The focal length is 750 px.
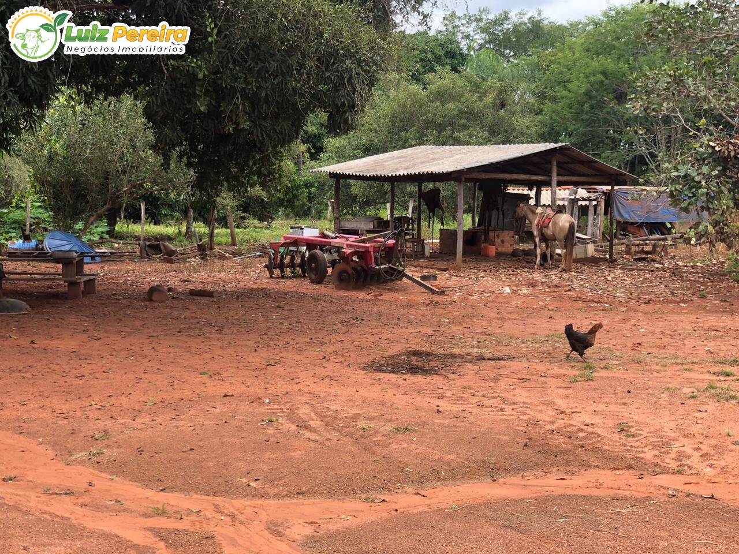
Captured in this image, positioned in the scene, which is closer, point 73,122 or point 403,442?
point 403,442

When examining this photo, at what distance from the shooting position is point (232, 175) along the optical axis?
14.5m

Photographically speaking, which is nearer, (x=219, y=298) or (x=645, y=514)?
(x=645, y=514)

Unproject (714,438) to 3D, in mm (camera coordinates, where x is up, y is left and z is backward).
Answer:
(-1268, -2702, -5852)

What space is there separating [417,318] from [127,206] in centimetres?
1904

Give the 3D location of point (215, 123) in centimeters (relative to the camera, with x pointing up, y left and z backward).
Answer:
(252, 252, -1222)

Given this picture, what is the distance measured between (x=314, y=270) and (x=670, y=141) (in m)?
30.6

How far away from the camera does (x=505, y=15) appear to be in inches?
2430

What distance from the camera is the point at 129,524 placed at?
173 inches

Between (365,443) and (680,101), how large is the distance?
42.5 feet

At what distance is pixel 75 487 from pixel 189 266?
1564 centimetres

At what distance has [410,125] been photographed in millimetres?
31953

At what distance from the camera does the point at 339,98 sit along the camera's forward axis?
454 inches

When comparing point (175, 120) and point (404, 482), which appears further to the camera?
point (175, 120)

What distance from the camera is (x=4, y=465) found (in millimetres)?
5238

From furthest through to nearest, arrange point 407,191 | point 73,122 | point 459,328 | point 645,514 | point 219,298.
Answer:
point 407,191, point 73,122, point 219,298, point 459,328, point 645,514

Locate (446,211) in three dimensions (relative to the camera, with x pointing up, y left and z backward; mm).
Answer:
(2797, -3290, -31891)

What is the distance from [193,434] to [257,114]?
6.93m

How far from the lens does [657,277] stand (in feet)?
59.2

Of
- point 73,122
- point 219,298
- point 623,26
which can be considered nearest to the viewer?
point 219,298

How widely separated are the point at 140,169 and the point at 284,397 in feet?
52.3

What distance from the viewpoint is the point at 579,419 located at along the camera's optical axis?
6371 mm

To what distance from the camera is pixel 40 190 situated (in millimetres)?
23109
